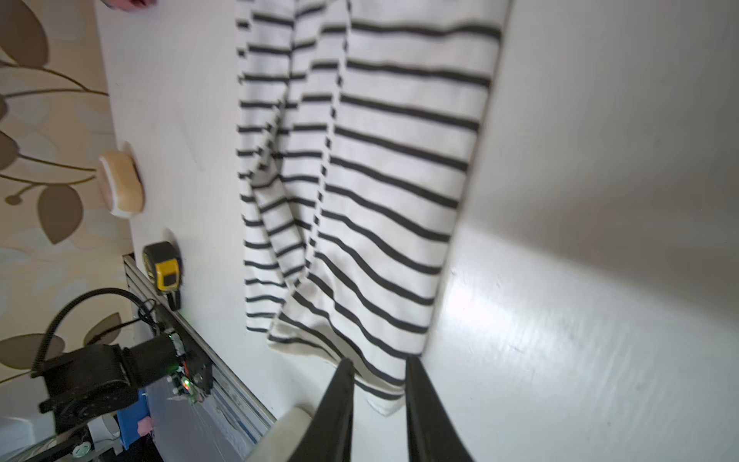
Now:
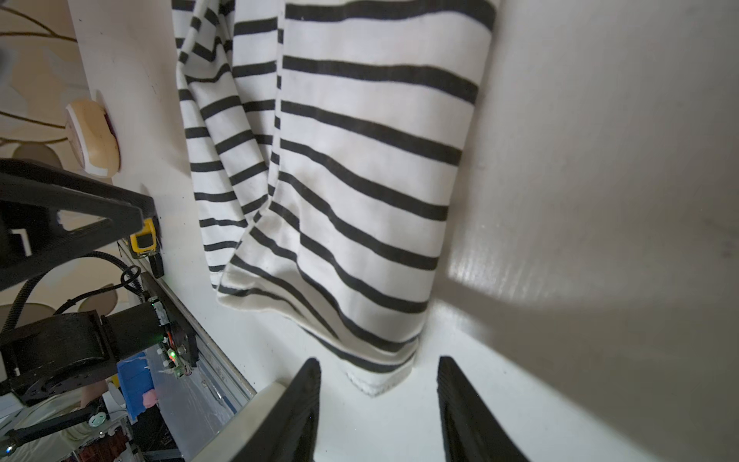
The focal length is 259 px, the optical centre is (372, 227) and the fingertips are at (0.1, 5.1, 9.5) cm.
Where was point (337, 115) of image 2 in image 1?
[363, 229]
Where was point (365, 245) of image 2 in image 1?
[383, 317]
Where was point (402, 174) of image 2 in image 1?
[407, 279]
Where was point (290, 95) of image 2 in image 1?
[328, 207]
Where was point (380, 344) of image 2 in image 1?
[391, 381]
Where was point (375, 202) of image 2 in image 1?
[389, 293]
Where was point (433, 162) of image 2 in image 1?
[425, 276]
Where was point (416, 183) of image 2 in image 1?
[415, 285]
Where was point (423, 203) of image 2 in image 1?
[420, 297]
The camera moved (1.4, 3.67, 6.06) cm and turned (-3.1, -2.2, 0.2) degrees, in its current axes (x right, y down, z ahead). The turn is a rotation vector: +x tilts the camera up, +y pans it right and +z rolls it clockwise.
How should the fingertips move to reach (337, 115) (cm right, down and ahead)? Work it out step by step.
Same point in image 1: (363, 229)
Lens distortion: small, but non-square pixels can throw off triangulation
Depth ≈ 9.9 cm
Right of the camera ≈ -1.4 cm
Down from the camera ≈ -4.0 cm
From the fingertips = (right, down, depth) - fingertips = (-1.4, -4.0, 9.9) - (0.1, 5.1, 9.5) = (-1.5, -9.1, 0.4) cm
Would the fingertips close on that exact spot? no
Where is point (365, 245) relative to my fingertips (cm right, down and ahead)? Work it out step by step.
Same point in image 1: (383, 317)
Lens distortion: small, but non-square pixels can throw off triangulation
Depth ≈ 10.3 cm
Right of the camera = (x - centre x) * depth / focal length = (365 - 372) * 10.3 / 259 = -0.3 cm
Down from the camera = (y - centre y) * depth / focal length = (245 - 227) * 10.3 / 259 = 0.7 cm
From the fingertips = (right, down, depth) - fingertips = (-0.3, 0.7, 10.3) - (0.1, 5.1, 9.5) = (-0.4, -4.4, 0.8) cm
Would the fingertips close on that exact spot? no
